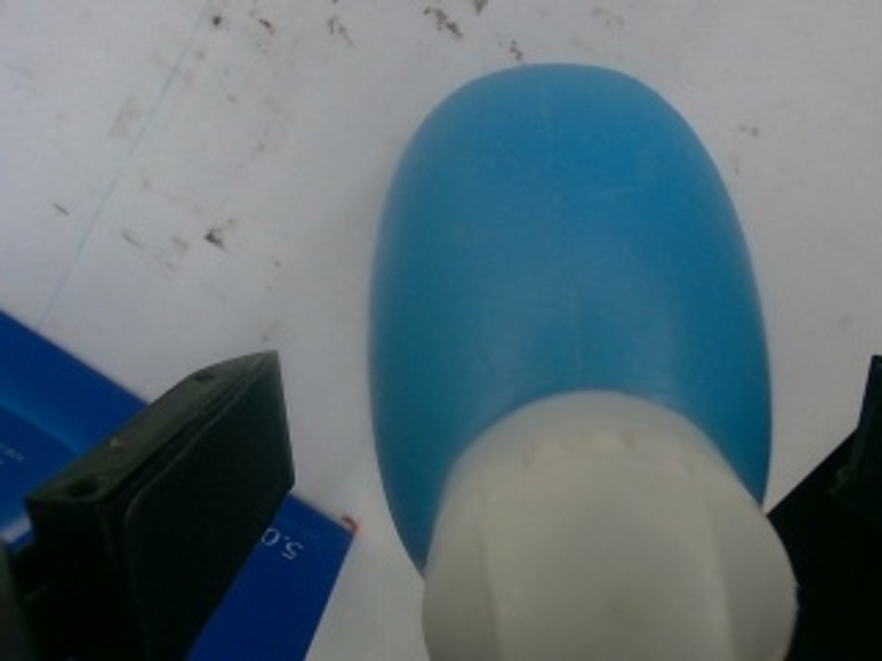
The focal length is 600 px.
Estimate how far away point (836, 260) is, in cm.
23.1
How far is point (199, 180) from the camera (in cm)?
22.1
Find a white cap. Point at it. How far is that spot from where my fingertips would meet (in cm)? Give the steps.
Where the fingertips would meet: at (558, 370), depth ≈ 11.4 cm
White cap: at (610, 557), depth ≈ 4.6 cm
Forward = object depth - fingertip depth = 4.6 - 11.4 = -6.8 cm
Right of the fingertips ≈ -0.2 cm
Down from the fingertips ≈ 1.0 cm
Total distance = √(forward² + right² + down²) = √((-6.8)² + (-0.2)² + 1.0²) = 6.9 cm
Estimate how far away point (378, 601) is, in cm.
28.2
